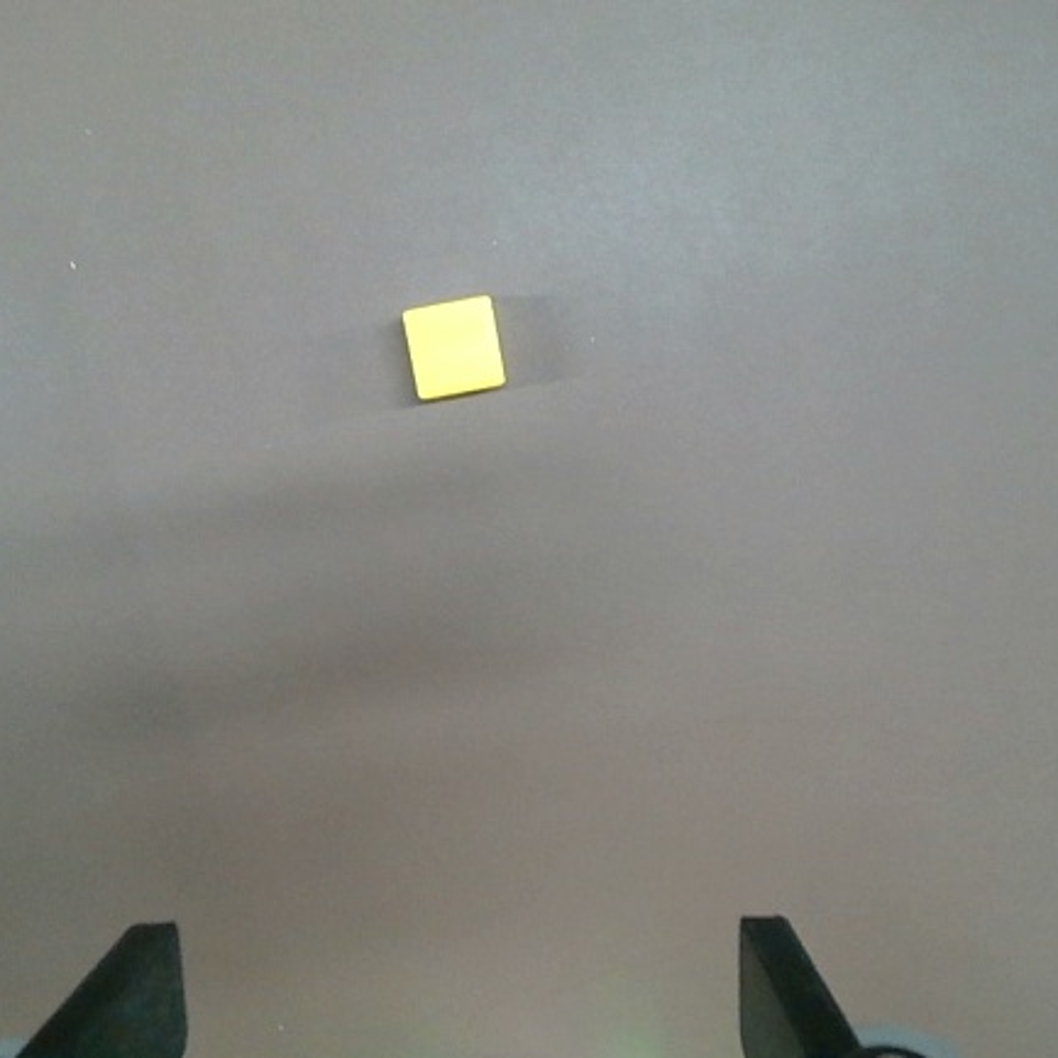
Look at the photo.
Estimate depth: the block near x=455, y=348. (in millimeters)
538 mm
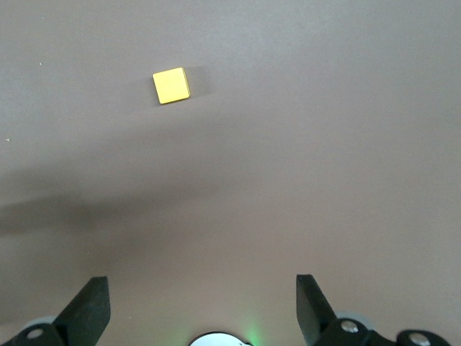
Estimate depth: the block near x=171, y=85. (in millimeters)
534 mm
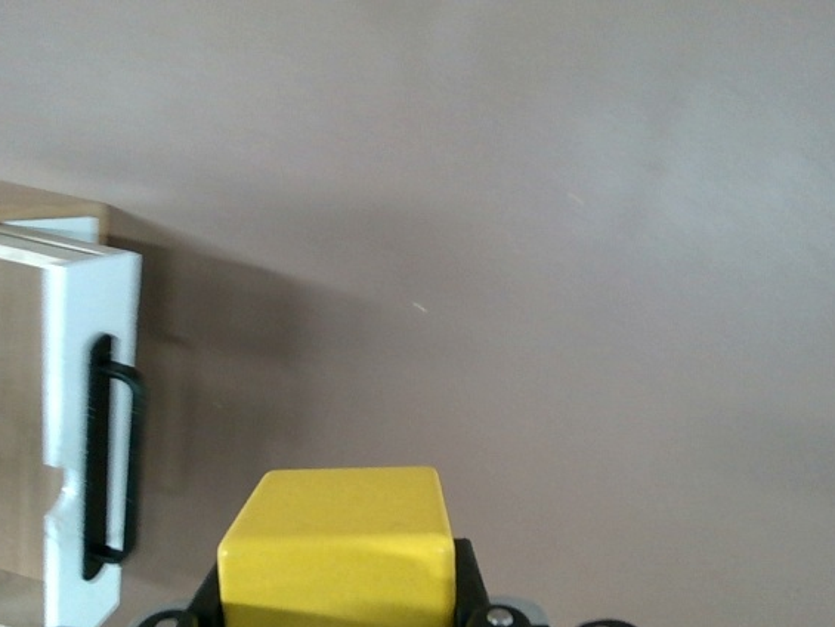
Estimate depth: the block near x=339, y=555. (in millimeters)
120 mm
